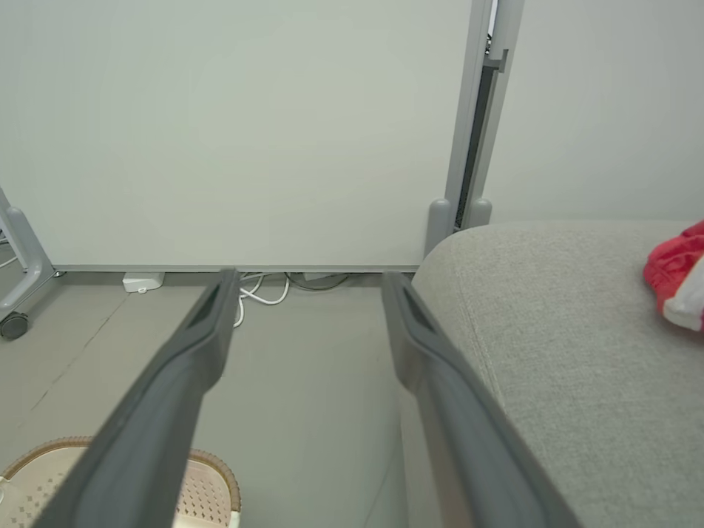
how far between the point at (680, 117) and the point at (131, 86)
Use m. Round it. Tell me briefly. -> About 0.94 m.
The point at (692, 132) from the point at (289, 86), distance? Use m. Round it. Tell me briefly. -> I'd say 0.69 m.
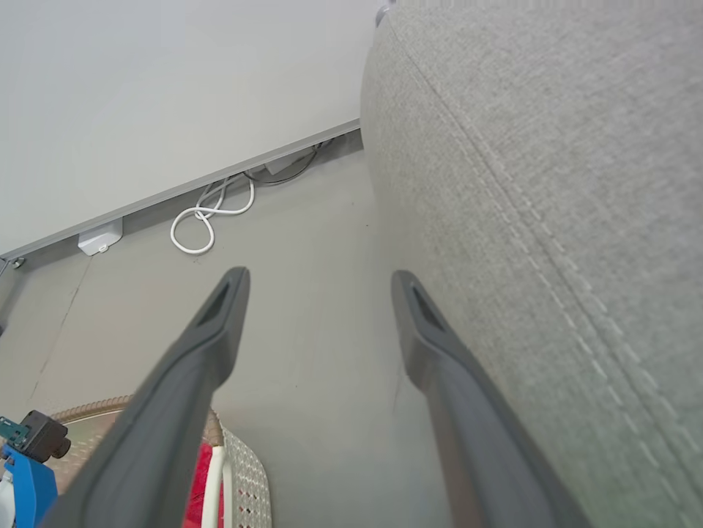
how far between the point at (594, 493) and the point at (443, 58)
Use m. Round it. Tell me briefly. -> About 0.19 m.
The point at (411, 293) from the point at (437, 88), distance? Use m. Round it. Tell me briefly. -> I'd say 0.13 m.
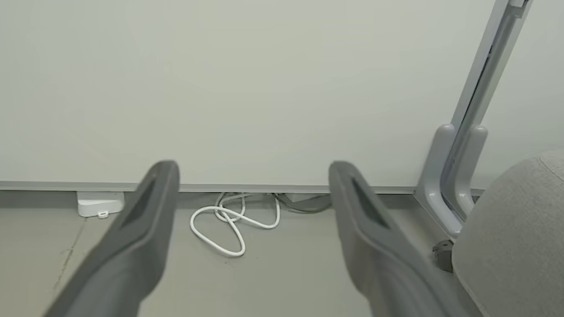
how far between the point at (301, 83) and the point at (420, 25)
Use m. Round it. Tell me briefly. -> About 0.24 m.
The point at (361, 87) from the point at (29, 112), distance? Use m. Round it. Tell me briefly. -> I'd say 0.61 m.
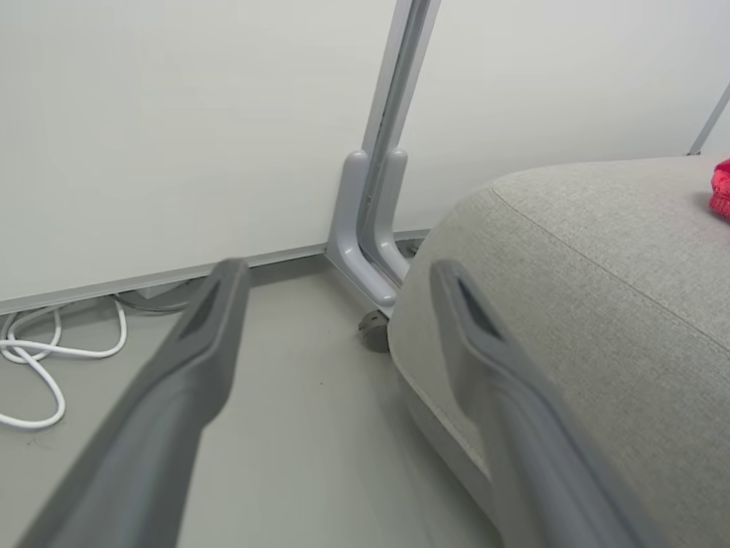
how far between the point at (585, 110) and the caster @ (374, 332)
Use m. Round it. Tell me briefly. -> About 0.61 m.
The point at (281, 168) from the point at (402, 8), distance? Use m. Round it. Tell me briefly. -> I'd say 0.26 m.
